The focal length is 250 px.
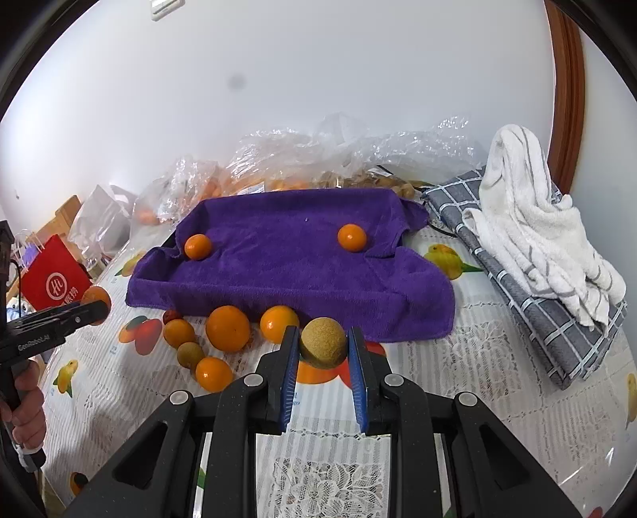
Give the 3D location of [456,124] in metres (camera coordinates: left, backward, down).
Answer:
(-0.204, -0.288, -0.224)

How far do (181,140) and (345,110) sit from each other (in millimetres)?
368

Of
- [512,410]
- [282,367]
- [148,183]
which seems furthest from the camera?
[148,183]

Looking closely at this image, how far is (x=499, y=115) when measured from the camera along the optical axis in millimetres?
311

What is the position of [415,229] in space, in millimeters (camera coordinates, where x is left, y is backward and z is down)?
(-126, -318, -57)

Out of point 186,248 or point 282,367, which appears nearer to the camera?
point 282,367

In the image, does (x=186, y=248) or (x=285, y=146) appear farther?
(x=285, y=146)

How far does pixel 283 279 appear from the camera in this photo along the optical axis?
0.891 ft

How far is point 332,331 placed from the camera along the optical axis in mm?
109

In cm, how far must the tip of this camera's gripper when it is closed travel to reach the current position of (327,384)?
7.6

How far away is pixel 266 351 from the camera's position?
211mm

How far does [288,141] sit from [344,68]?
0.17m

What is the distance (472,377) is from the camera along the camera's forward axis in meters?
0.16

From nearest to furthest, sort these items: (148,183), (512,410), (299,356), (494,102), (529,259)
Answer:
(299,356) < (512,410) < (529,259) < (494,102) < (148,183)

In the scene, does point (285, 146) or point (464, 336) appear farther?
point (285, 146)

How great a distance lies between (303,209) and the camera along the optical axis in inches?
14.47

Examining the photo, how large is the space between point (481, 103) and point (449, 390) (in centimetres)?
47.5

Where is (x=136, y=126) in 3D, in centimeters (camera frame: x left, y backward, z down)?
(46.8, -40.1, -36.3)

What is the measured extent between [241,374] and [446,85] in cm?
52.3

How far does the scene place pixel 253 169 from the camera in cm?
39.1

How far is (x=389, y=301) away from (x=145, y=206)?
52.3 centimetres

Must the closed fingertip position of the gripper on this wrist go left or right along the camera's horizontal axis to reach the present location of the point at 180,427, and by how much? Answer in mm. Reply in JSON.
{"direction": "left", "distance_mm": 40}

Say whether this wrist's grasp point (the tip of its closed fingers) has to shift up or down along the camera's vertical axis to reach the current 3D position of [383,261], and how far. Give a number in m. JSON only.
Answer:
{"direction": "up", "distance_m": 0.048}

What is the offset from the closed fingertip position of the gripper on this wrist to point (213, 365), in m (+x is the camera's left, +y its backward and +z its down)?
(0.090, -0.047, 0.040)

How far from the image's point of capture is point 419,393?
66mm

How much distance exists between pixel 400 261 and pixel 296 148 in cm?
27.6

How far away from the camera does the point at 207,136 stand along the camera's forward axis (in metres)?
0.43
